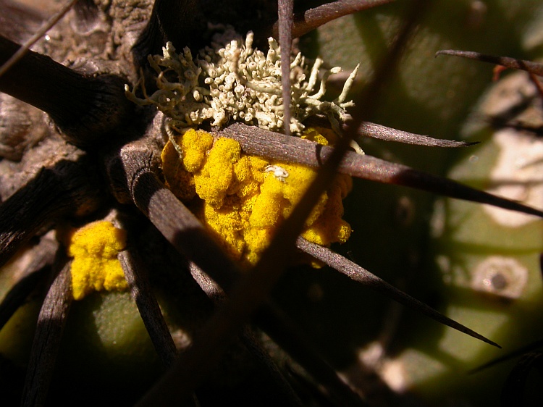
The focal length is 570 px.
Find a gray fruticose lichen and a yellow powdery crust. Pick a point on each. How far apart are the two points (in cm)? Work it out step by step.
Gray fruticose lichen: pixel (238, 86), depth ≈ 4.4 cm
Yellow powdery crust: pixel (251, 192), depth ≈ 4.4 cm
Difference across the image ≈ 0.8 cm
Depth difference = 4.4 − 4.4 = 0.0 cm
Total distance = √(difference across the image² + depth difference²) = √(0.8² + 0.0²) = 0.8 cm
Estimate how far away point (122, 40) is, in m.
0.047
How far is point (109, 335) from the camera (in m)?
0.049
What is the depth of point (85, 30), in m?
0.049
